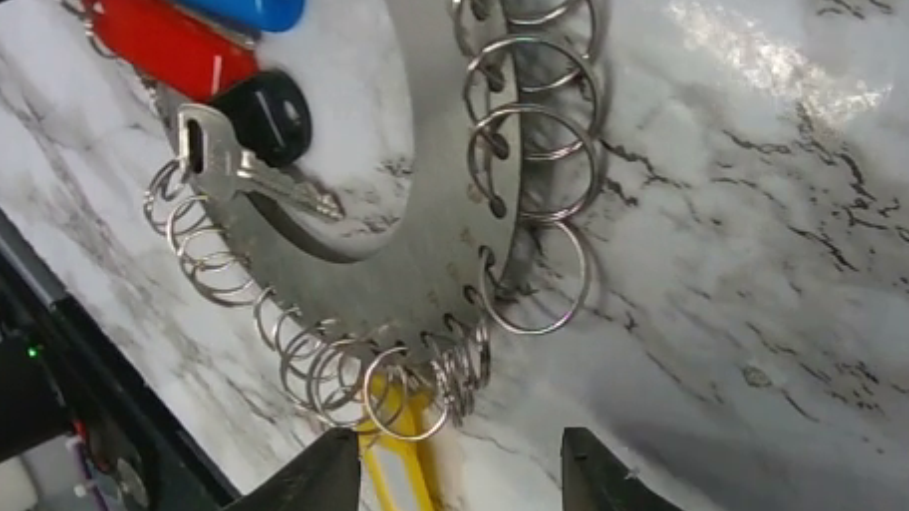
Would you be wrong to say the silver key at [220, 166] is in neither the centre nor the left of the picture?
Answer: Yes
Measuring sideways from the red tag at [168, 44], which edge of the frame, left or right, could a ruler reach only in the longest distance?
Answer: Right
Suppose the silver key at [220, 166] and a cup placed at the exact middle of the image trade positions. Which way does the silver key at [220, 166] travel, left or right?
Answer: Right
